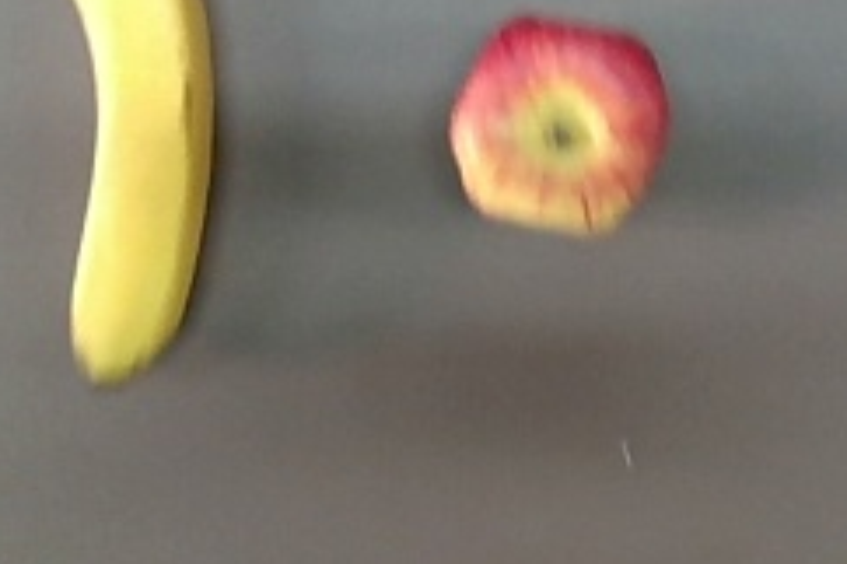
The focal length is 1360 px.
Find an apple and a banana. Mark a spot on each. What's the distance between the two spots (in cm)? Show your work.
Apple: pixel (561, 124), depth ≈ 40.3 cm
Banana: pixel (145, 92), depth ≈ 42.1 cm
Gap across the image ≈ 13.0 cm
Depth gap = 42.1 - 40.3 = 1.8 cm
Total distance = sqrt(gap across the image^2 + depth gap^2) = sqrt(13.0^2 + 1.8^2) = 13.1 cm
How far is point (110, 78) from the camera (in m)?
0.422
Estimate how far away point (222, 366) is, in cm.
46.8
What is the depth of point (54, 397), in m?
0.468
